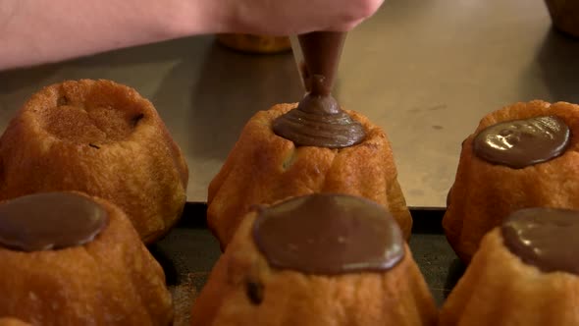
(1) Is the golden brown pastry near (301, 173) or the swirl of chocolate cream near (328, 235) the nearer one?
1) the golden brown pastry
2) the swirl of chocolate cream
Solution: 2
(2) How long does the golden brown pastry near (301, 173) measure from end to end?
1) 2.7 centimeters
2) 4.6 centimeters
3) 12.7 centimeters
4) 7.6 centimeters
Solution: 4
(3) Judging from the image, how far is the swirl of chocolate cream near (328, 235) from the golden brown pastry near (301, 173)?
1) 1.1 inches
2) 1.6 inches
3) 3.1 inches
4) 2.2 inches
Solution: 3
